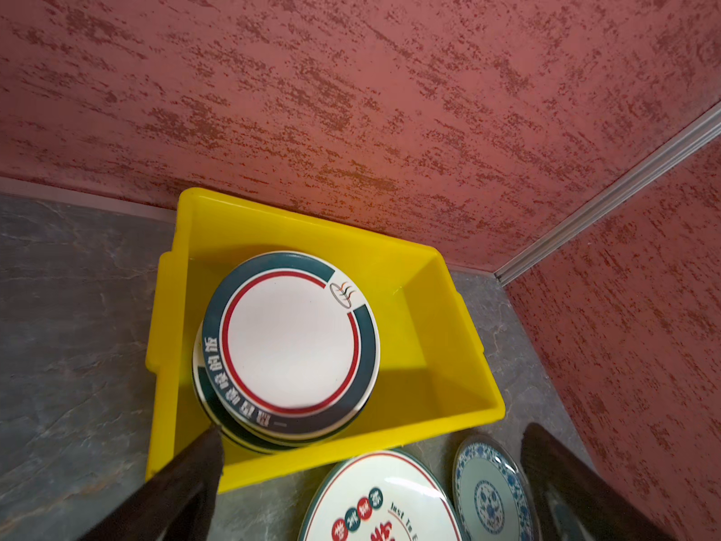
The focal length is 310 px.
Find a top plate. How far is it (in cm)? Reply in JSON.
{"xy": [290, 335], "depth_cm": 32.5}
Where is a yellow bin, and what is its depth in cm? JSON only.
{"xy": [437, 395], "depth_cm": 44.7}
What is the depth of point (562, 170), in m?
0.563
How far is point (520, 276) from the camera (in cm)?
82.8
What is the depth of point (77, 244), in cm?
30.7
